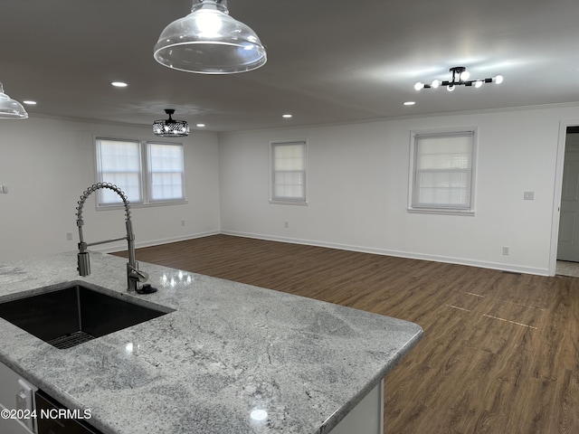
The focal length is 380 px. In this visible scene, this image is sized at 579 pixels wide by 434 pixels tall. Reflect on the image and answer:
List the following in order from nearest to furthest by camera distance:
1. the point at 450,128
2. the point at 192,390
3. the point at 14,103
the point at 192,390 → the point at 14,103 → the point at 450,128

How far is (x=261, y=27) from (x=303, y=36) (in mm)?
308

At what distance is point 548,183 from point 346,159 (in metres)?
3.12

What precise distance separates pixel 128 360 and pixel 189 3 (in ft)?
5.96

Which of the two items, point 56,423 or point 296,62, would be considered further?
point 296,62

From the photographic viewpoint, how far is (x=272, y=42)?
263 centimetres

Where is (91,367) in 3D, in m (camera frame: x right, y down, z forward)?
(-0.58, 0.44, 1.12)

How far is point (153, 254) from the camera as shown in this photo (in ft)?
22.2

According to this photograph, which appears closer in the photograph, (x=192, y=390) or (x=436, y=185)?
(x=192, y=390)

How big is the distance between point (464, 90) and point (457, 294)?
2.35 metres

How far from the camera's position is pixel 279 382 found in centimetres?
103

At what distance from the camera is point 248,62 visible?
1.46m

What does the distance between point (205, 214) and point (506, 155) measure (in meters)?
6.03

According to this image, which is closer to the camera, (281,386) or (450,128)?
(281,386)

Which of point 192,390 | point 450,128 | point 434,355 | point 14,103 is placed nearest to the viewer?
point 192,390

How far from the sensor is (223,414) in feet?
2.94

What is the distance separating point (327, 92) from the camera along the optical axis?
431 centimetres

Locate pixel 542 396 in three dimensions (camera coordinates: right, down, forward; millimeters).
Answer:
(1636, 1162, 2459)

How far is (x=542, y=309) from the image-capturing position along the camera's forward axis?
3992 millimetres

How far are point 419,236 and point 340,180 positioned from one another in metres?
1.75

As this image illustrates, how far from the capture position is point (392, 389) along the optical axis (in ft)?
8.37

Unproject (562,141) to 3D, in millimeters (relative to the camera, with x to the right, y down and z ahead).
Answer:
(3631, -1006, 5059)

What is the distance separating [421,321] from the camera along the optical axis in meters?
3.68
